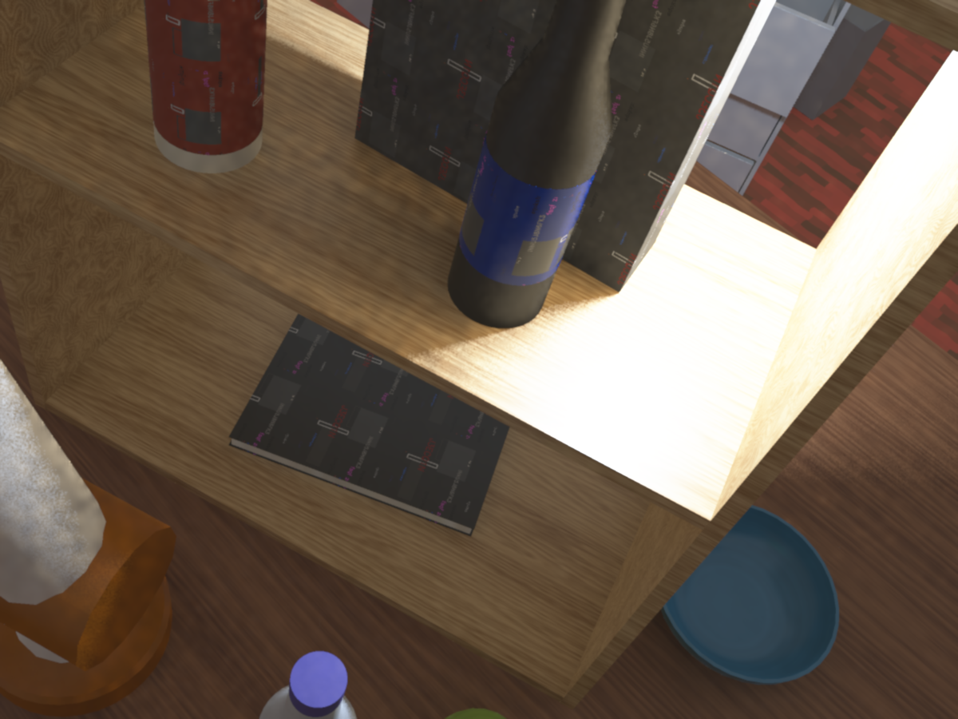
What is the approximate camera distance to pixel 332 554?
0.81m

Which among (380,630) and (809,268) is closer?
(809,268)

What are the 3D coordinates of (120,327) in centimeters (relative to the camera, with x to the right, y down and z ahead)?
(-32.0, -2.9, 90.1)

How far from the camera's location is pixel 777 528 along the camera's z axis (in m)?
0.89

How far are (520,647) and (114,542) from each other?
335 mm

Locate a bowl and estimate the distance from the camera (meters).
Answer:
(758,604), 0.873 meters

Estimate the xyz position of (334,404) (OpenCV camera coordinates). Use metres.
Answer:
(-0.126, 0.039, 0.881)

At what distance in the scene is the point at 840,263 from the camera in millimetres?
564

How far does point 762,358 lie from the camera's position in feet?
2.04

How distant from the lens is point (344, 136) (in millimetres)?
664

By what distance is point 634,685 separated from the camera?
0.81 m

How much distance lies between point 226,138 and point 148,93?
8.8cm

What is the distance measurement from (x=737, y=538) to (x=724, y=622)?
7.8 cm

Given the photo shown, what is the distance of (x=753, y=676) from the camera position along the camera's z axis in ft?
2.67

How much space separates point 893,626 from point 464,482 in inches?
15.82

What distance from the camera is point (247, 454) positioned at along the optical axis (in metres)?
0.85

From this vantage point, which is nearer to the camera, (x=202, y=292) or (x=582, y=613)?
(x=582, y=613)

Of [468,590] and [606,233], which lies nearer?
[606,233]
